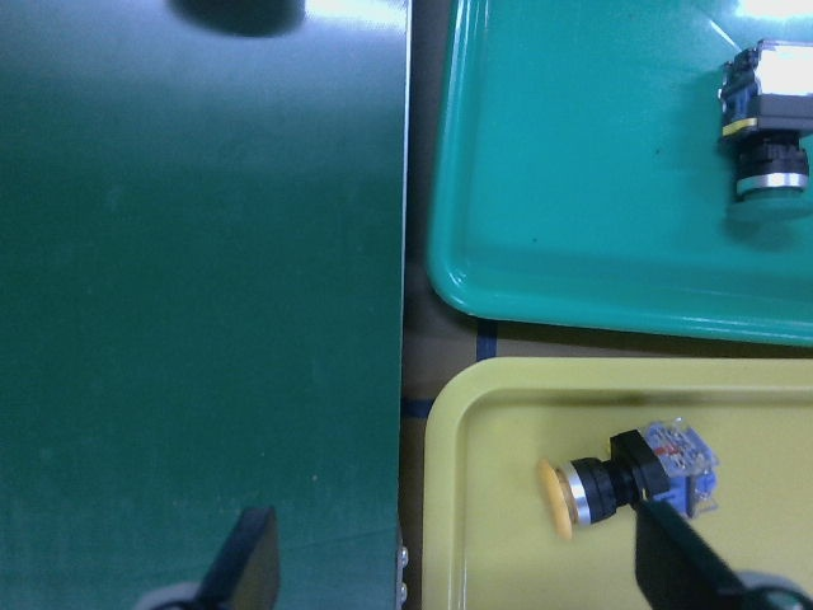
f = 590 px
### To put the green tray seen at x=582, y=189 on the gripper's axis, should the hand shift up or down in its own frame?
up

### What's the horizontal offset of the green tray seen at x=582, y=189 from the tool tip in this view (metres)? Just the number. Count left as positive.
-0.072

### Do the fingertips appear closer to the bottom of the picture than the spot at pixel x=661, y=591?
no

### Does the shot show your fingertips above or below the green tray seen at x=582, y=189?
below

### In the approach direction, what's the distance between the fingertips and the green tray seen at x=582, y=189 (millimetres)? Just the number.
137

